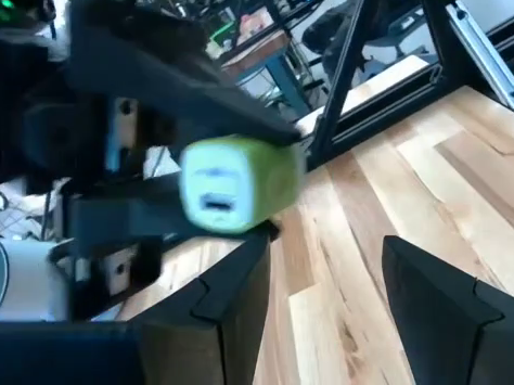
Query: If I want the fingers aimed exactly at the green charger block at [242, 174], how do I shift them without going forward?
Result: 2.9 centimeters to the left, 2.3 centimeters up
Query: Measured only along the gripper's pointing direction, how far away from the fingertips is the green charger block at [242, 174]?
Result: Around 0.8 centimeters
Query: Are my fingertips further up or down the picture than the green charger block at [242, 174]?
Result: Down
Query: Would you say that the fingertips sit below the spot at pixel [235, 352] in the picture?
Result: No
